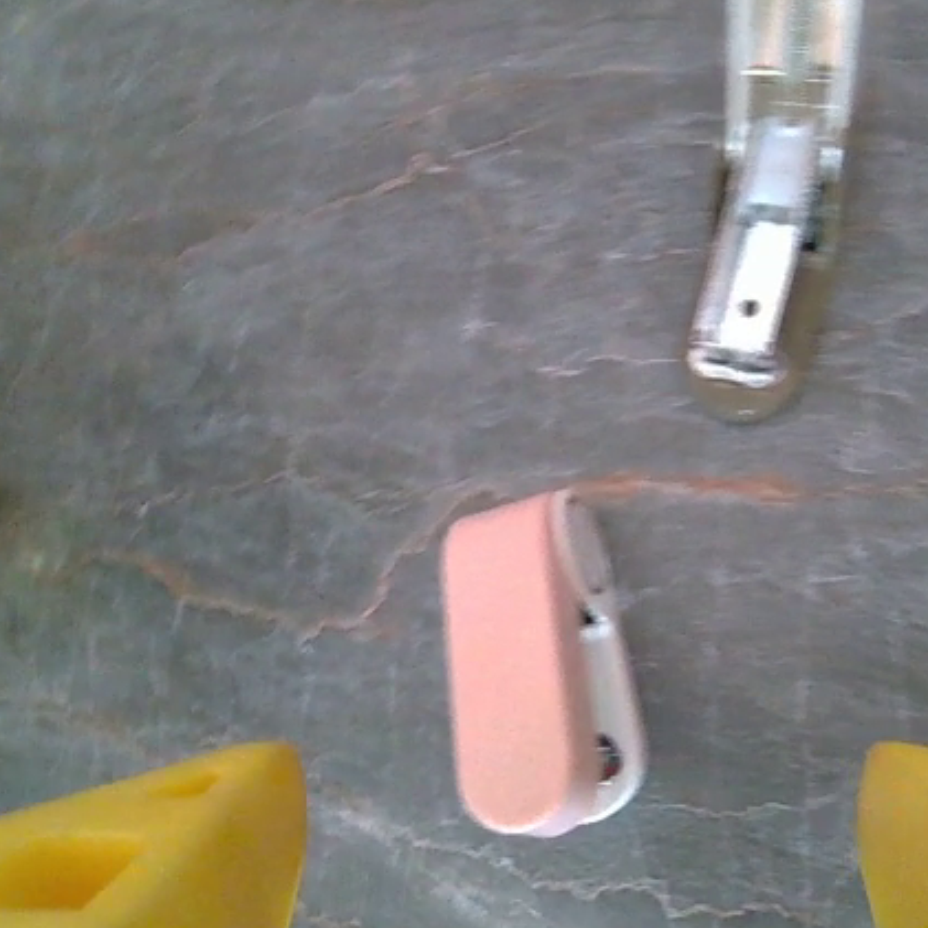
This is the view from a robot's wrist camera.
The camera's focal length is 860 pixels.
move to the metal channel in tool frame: right 2 inches, up 1 inch and forward 4 inches
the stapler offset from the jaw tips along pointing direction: 2 inches
